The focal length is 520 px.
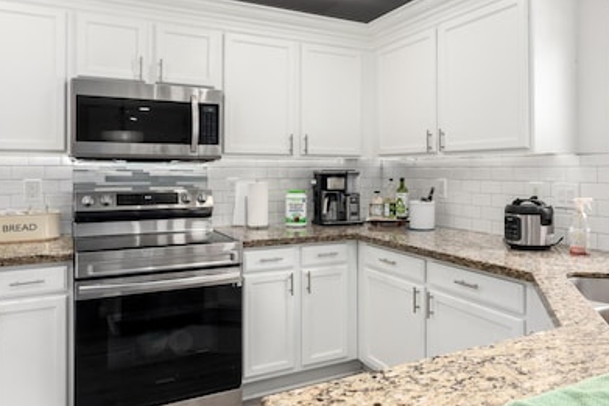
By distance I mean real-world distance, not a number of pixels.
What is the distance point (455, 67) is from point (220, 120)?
52.7 inches

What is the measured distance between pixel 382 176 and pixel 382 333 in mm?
1316

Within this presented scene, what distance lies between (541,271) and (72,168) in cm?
248

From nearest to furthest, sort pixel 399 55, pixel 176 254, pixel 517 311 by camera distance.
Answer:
pixel 517 311 < pixel 176 254 < pixel 399 55

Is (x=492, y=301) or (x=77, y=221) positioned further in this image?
(x=77, y=221)

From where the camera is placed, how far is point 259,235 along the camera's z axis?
296 cm

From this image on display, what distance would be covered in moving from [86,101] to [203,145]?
0.64 meters

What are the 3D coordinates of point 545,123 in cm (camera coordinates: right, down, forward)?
(114, -38, 238)

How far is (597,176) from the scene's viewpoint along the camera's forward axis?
2430 mm

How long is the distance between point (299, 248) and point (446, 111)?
3.70 ft

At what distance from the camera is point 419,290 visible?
2.62m

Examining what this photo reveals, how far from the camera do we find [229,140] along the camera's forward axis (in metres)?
3.10

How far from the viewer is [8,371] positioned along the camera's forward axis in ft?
7.80

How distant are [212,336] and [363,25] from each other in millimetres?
2188

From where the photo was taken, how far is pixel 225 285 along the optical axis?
267cm

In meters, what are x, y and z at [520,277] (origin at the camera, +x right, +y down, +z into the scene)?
(0.83, 0.28, 1.99)

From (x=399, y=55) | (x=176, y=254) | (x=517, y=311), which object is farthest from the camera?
(x=399, y=55)

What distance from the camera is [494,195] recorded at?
299 cm

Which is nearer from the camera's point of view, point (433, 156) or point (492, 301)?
point (492, 301)

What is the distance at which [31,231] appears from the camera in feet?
8.87

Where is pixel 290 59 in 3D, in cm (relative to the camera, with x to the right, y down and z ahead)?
(-9, -92, 323)

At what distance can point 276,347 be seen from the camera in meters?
2.95

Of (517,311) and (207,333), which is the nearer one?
(517,311)
